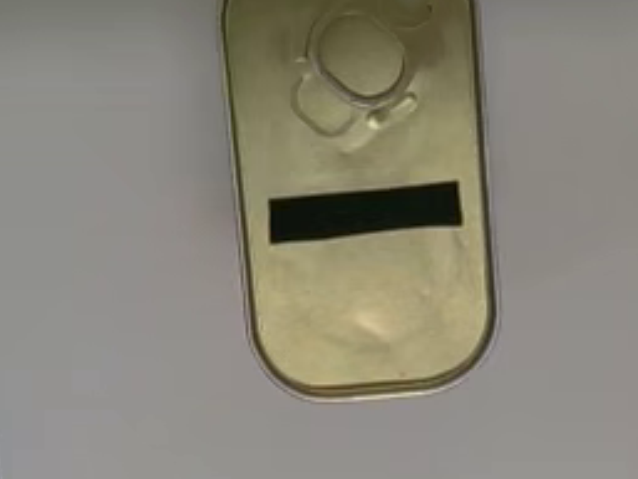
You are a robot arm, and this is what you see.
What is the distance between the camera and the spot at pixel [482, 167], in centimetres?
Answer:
21.7 cm
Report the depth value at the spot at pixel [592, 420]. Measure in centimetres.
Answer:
26.8 cm
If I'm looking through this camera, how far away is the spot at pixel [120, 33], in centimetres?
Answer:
26.2 cm
